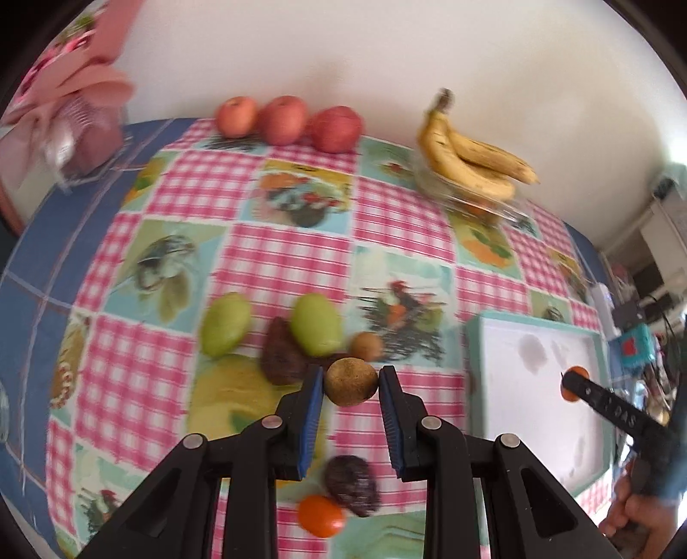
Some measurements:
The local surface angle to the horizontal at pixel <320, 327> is 12°.
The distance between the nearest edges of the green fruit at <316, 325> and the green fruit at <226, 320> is 1.2 inches.
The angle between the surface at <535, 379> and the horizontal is 2°.
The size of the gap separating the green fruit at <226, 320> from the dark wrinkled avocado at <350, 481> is 4.0 inches.
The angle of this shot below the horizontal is 59°.
